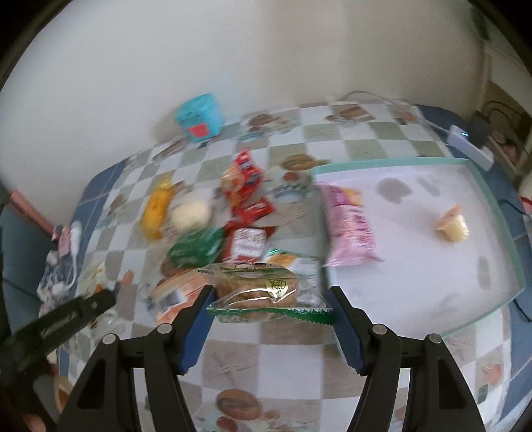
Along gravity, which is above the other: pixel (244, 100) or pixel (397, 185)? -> It's pixel (244, 100).
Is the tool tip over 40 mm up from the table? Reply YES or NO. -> YES
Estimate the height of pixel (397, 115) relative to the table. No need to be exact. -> It's 0 mm up.
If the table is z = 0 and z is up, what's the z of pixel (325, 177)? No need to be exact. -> Its height is 16 mm.
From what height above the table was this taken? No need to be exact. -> It's 219 mm up.
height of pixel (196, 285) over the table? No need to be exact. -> It's 33 mm up.
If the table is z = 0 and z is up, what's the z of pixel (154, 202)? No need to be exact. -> Its height is 49 mm.
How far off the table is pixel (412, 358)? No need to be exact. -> Its height is 138 mm.
